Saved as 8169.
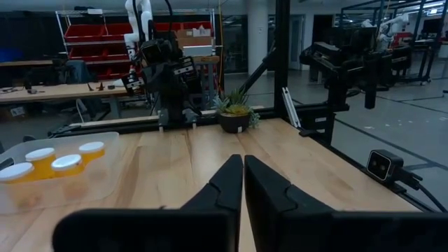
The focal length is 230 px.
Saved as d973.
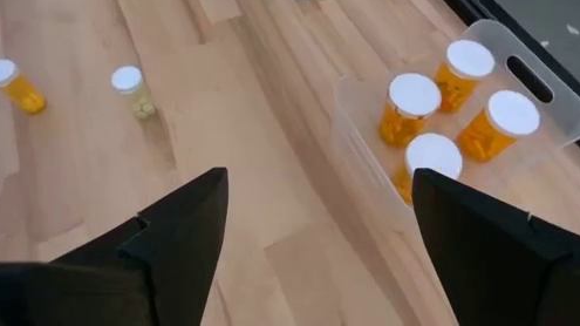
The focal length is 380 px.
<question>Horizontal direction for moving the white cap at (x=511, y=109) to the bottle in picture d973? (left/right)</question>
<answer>Left</answer>
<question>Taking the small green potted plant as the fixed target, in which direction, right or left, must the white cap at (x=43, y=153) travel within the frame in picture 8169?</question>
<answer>Right</answer>
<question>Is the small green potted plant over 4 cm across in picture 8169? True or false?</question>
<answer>True</answer>
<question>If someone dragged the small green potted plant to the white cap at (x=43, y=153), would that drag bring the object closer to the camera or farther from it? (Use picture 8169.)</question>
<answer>Closer</answer>
